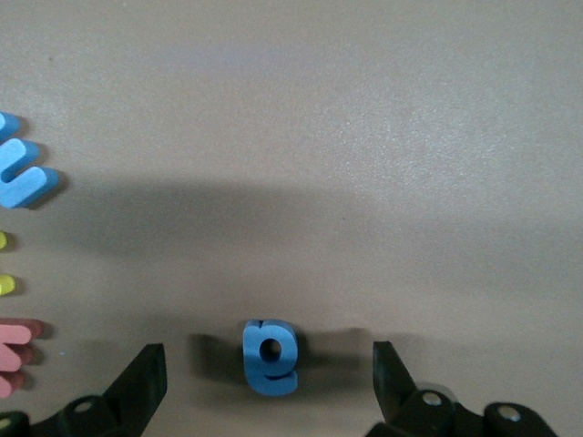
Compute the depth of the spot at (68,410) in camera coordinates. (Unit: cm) 10.1
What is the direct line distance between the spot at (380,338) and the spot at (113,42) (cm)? 17.3
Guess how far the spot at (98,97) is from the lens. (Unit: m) 0.149
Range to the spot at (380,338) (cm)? 16.0
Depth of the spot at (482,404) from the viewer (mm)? 163
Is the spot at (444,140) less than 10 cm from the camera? no
